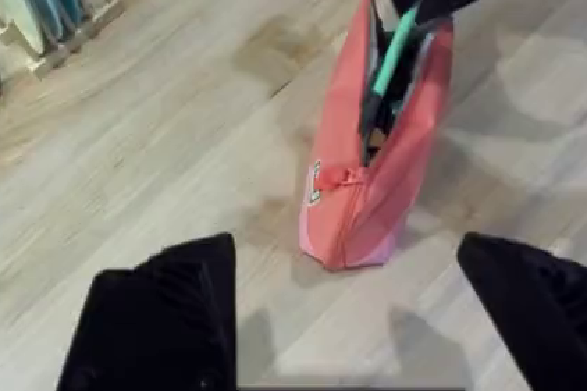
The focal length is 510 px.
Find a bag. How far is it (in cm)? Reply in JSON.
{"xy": [365, 178], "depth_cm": 35.8}
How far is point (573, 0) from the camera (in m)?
0.504
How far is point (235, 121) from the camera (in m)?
0.497
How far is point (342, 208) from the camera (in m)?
0.365
